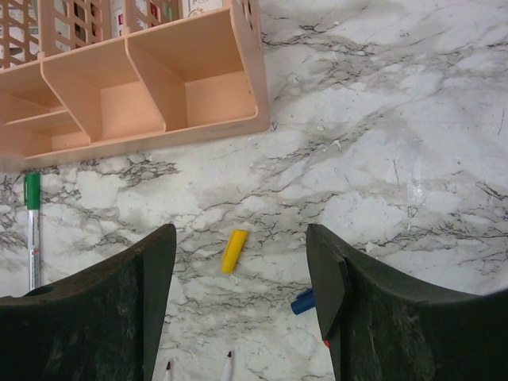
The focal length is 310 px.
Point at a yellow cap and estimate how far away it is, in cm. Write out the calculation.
Position in the image: (239, 236)
Edge pixels: (224, 272), (241, 230)
Size in pixels = sqrt((241 - 224)**2 + (272 - 230)**2) = 45 px
Physical size ~ 4.1 cm
Distance from the camera = focal length * physical size / size in pixels = 310 * 4.1 / 45 = 28.2 cm
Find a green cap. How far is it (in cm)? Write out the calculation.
Position in the image: (32, 178)
Edge pixels: (32, 173), (32, 209)
Size in pixels = 209 - 173 = 36 px
Physical size ~ 4.1 cm
Distance from the camera = focal length * physical size / size in pixels = 310 * 4.1 / 36 = 35.3 cm
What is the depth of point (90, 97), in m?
0.292
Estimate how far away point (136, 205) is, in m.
0.318
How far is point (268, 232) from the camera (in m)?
0.279
